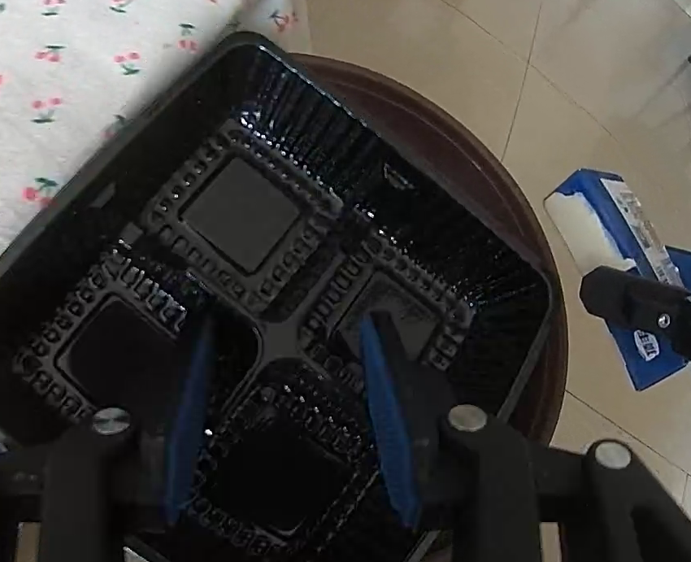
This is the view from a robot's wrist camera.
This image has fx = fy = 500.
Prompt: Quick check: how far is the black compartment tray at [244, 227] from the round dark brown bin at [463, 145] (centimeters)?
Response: approx 17.4 centimetres

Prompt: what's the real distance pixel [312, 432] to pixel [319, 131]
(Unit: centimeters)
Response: Roughly 8.8 centimetres in a straight line.

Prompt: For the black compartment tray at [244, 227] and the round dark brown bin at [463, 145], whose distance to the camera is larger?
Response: The round dark brown bin lies farther out.

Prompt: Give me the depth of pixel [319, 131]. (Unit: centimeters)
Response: Somewhere near 14.4 centimetres.

